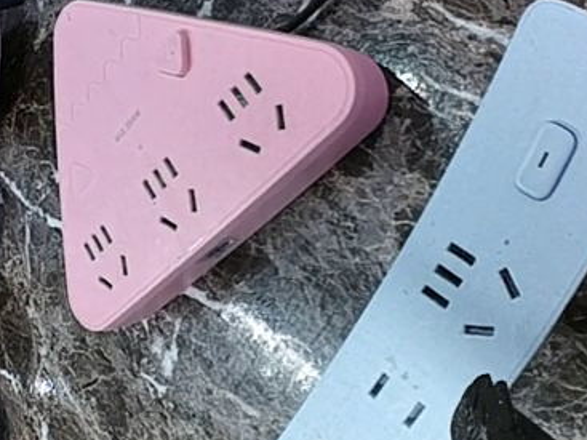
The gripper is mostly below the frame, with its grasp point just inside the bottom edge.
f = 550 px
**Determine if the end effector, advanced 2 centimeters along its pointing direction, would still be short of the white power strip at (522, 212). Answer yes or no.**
Yes.

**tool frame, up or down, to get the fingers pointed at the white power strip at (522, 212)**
Up.

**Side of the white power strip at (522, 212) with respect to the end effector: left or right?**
Right.

